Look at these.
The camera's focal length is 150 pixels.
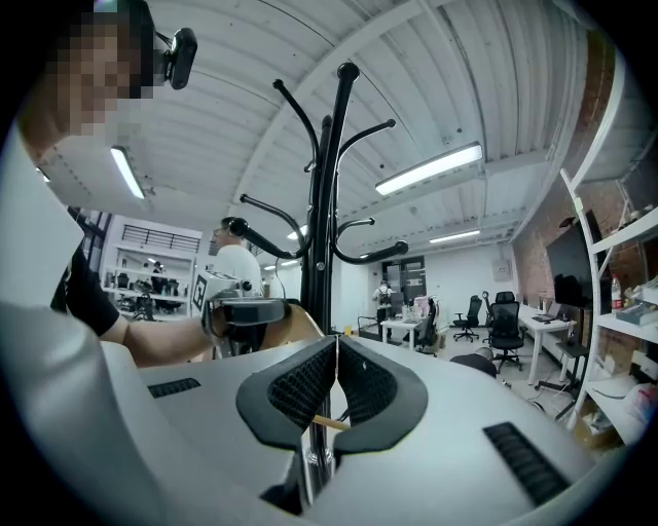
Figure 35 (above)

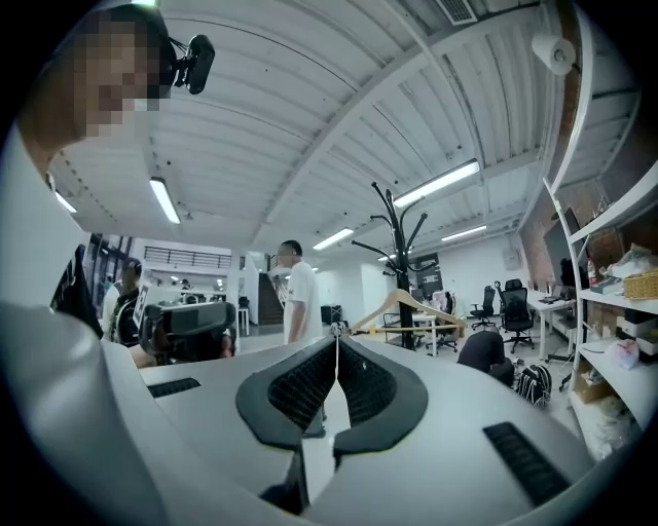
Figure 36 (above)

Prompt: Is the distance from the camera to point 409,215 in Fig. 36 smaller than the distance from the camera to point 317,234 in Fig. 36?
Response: yes

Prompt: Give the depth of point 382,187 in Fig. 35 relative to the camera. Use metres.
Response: roughly 1.65 m

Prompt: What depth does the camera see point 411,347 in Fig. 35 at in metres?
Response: roughly 2.13 m

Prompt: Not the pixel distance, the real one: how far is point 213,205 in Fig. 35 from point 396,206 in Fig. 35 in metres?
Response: roughly 3.50 m

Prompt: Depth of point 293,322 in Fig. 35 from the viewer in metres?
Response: roughly 0.20 m

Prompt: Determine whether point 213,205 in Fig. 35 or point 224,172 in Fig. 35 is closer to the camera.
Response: point 224,172 in Fig. 35

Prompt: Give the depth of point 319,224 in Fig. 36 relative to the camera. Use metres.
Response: roughly 3.43 m

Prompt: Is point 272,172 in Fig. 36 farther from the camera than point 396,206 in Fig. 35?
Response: no

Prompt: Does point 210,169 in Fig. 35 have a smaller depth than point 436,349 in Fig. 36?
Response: yes

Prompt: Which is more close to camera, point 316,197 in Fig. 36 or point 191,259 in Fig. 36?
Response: point 316,197 in Fig. 36

